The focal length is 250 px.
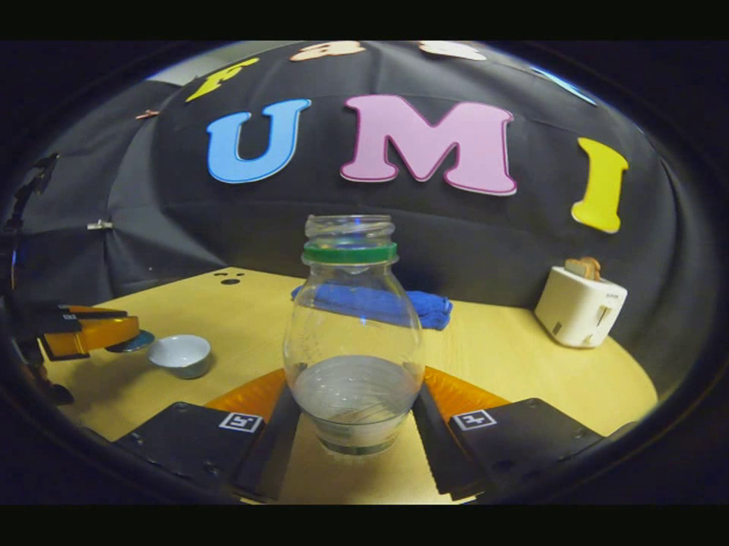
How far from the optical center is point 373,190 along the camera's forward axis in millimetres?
453

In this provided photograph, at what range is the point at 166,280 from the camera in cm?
54.5

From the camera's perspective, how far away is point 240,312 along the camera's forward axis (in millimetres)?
377

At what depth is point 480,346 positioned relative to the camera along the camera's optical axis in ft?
1.090

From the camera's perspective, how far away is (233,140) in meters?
0.455

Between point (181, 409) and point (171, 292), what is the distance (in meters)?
0.515

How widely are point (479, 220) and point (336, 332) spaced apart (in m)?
0.440

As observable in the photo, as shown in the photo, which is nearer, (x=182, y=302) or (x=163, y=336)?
(x=163, y=336)

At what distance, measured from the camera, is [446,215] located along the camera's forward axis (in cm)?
44.1

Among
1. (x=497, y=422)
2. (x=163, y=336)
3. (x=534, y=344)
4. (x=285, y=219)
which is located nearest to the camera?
(x=497, y=422)

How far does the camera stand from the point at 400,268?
51.2 cm

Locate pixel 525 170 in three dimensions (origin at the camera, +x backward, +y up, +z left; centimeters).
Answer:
(-36.2, 23.4, -32.5)

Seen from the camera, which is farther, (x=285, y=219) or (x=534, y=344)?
(x=285, y=219)

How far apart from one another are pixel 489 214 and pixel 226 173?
24.14 inches

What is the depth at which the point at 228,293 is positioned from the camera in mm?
452

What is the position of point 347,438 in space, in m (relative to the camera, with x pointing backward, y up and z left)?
(-0.095, -0.095, 0.008)

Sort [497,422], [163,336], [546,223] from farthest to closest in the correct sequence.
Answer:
[546,223] > [163,336] > [497,422]

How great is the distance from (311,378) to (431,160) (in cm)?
45.8

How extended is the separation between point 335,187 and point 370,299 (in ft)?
1.434

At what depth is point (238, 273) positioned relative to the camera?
1.937ft

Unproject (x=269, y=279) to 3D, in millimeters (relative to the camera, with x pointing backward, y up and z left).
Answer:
(-565, -17, 234)

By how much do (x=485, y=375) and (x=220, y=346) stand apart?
35.5 centimetres
